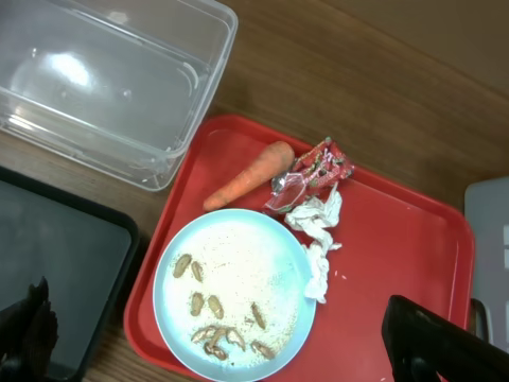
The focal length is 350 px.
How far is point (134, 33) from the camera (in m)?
0.444
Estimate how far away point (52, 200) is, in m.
0.379
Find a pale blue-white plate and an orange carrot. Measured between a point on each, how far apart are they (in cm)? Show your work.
Pale blue-white plate: at (205, 221), depth: about 39.3 cm
Orange carrot: at (274, 160), depth: about 41.2 cm
Difference in the image plane: about 10.8 cm
Depth difference = 41.2 - 39.3 = 1.9 cm
Distance = sqrt(difference in the image plane^2 + depth difference^2) = sqrt(10.8^2 + 1.9^2) = 11.0 cm
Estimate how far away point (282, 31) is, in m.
0.506
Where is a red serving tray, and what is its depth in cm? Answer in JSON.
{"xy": [403, 233], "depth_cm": 46.1}
